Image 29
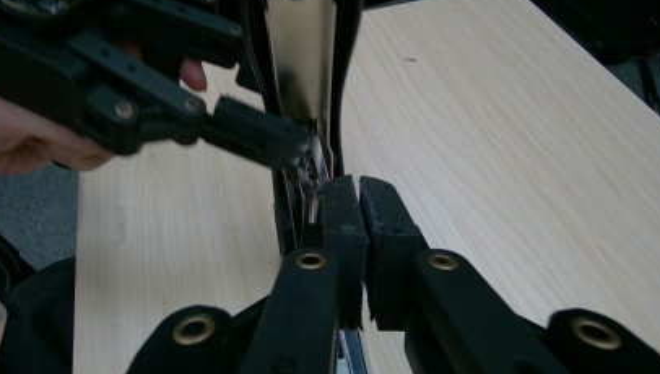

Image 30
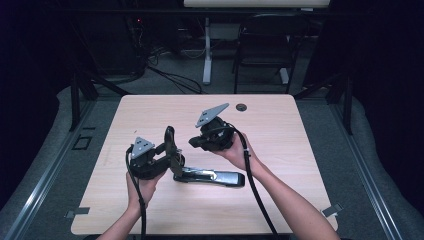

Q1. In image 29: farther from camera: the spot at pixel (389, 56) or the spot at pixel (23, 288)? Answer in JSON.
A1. {"result": "spot at pixel (389, 56)"}

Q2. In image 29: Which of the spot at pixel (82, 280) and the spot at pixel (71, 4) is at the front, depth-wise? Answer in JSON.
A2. {"result": "spot at pixel (71, 4)"}

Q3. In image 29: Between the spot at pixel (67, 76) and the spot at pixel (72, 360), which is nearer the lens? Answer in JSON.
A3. {"result": "spot at pixel (67, 76)"}

